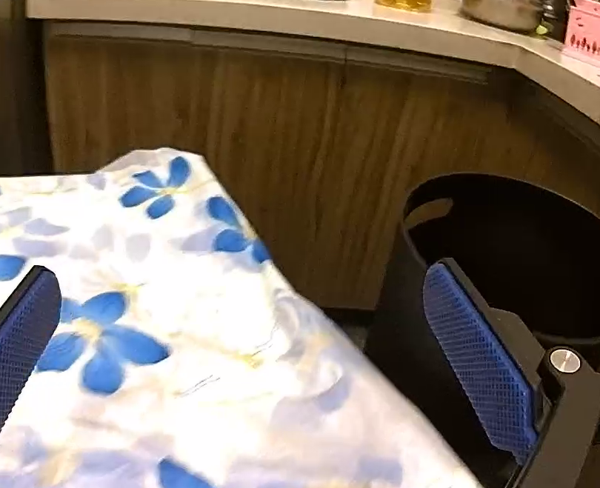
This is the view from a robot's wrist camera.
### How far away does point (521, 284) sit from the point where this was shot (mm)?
436 mm

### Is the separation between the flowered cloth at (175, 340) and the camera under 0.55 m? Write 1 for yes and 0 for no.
1

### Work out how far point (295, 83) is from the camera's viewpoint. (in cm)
80.1 cm

